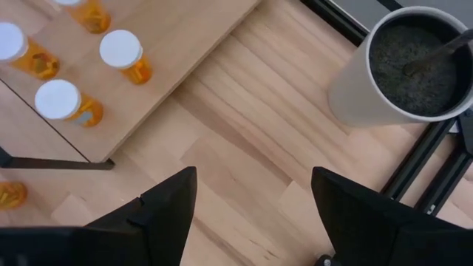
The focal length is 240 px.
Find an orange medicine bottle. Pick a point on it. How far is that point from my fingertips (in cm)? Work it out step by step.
Where the fingertips would meet: at (258, 175), depth ≈ 10.9 cm
Orange medicine bottle: at (64, 104), depth ≈ 26.0 cm
Forward = object depth − fingertip depth = 26.0 − 10.9 = 15.1 cm
Right of the fingertips ≈ -19.6 cm
Down from the fingertips ≈ -5.1 cm
Total distance = √(forward² + right² + down²) = √(15.1² + (-19.6)² + (-5.1)²) = 25.3 cm
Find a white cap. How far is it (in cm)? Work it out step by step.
Position in the image: (120, 46)
Edges: (102, 58), (138, 40)
Apparent size = √((138 − 102)² + (58 − 40)²) = 40 px
Real size ≈ 4.6 cm
Depth = focal length × real size / apparent size = 240 × 4.6 / 40 = 27.6 cm
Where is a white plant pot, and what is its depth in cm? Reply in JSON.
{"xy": [362, 107], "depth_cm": 30.3}
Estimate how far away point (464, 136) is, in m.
0.370
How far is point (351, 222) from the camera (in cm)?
7.7
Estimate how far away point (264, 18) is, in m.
0.411
